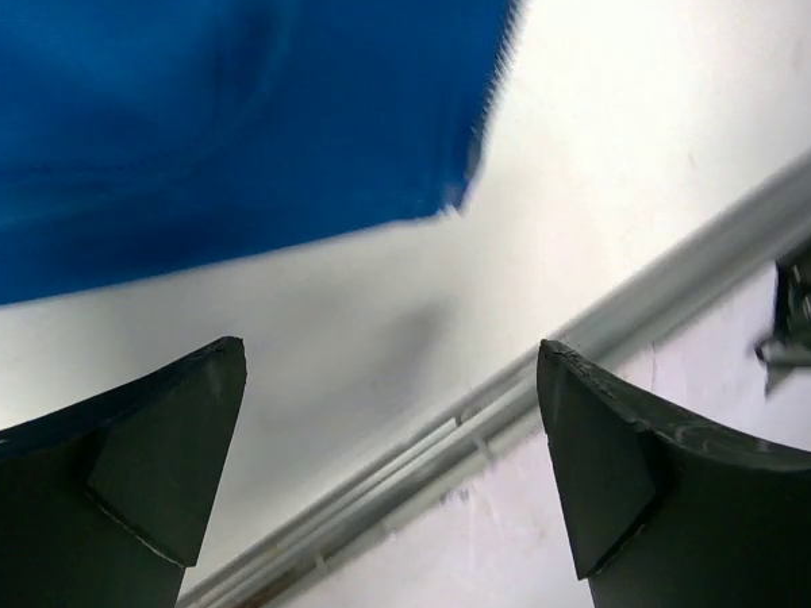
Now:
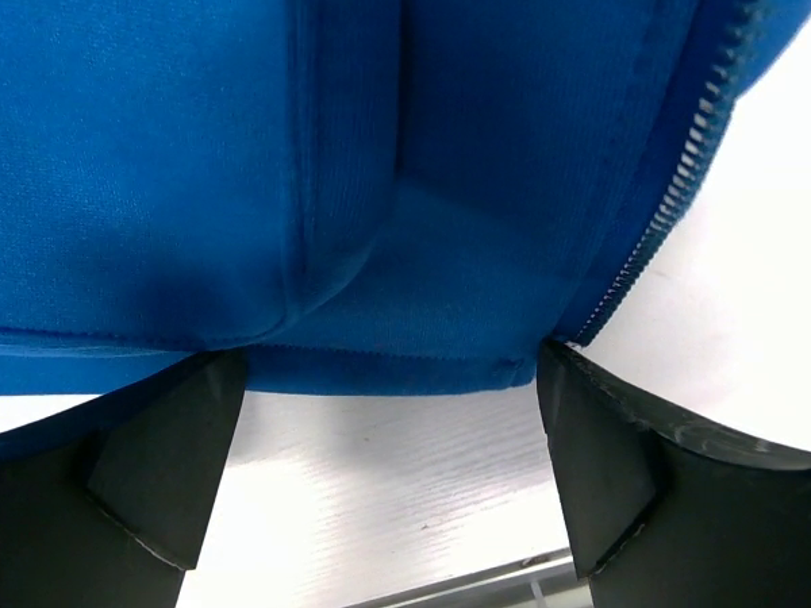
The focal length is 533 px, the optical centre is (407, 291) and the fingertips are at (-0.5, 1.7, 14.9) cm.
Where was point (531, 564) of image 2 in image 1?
[469, 417]
